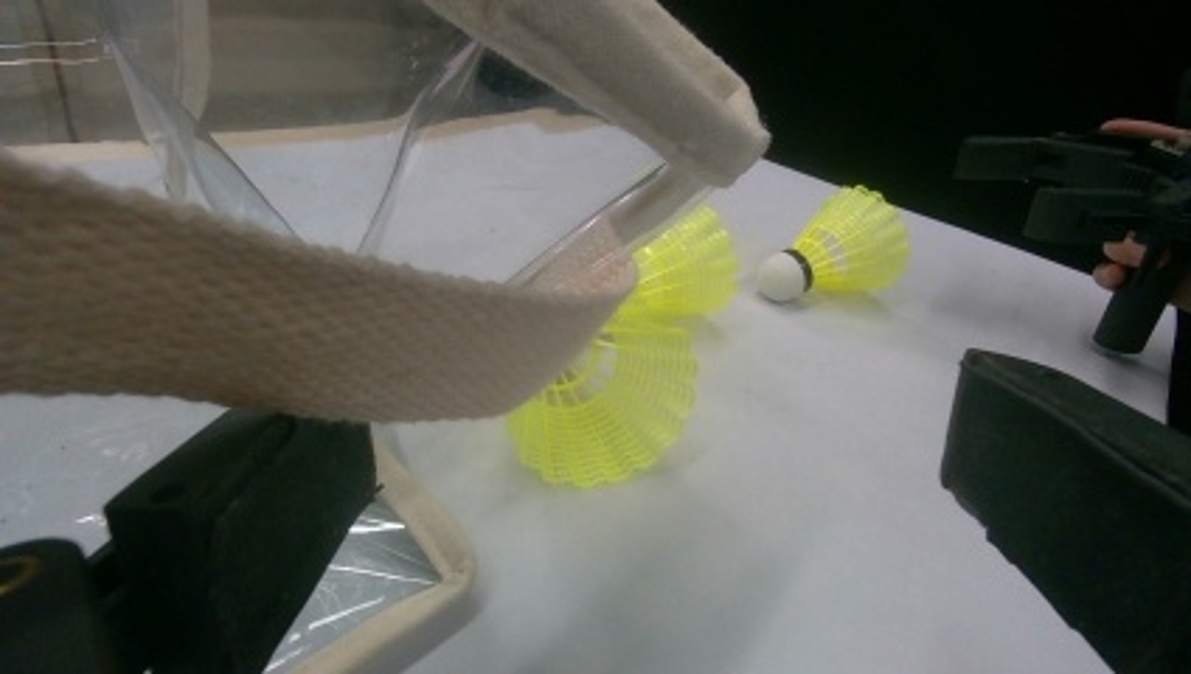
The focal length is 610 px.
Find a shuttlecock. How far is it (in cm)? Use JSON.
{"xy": [849, 251], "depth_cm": 33.5}
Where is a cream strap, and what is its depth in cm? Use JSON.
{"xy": [167, 301], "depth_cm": 5.4}
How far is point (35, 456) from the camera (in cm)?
16.8
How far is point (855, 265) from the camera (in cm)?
33.8
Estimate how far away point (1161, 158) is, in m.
0.305
